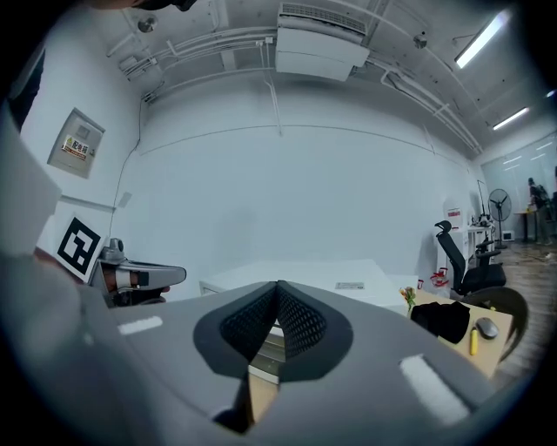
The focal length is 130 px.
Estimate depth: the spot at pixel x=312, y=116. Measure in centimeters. 114.2
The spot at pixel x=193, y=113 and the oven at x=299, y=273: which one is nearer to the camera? oven at x=299, y=273
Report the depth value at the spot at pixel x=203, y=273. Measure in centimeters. 92.6
